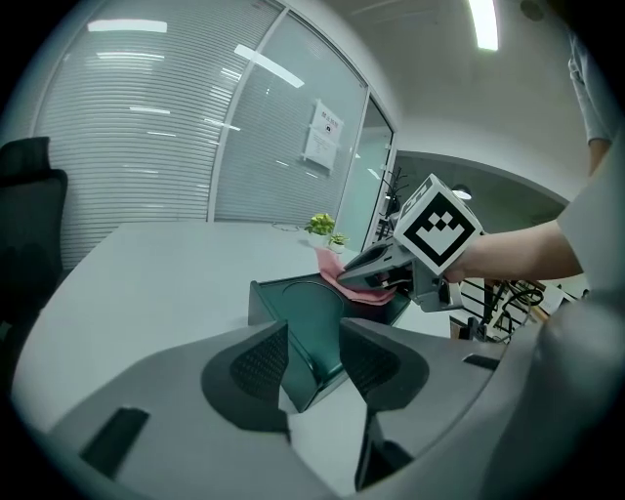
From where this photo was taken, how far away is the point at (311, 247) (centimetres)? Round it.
65 centimetres
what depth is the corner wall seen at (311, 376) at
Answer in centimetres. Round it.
10 centimetres
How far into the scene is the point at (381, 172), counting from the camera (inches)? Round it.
73 inches
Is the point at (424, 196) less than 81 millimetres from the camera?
nope
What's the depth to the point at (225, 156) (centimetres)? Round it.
62 centimetres
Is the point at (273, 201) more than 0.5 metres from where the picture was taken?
yep
